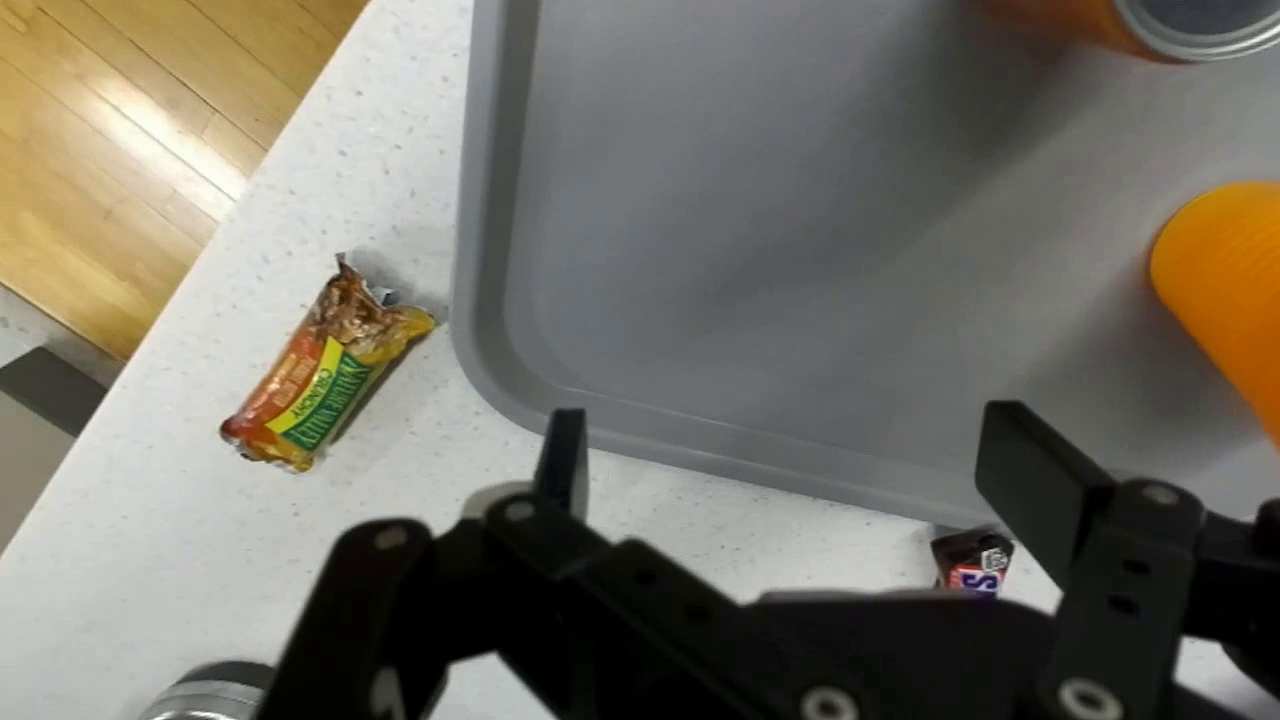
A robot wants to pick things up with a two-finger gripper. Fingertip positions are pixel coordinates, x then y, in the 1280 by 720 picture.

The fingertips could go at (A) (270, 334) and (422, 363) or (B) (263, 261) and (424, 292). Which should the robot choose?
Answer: A

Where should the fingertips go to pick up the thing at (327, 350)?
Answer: [[272, 327], [386, 404]]

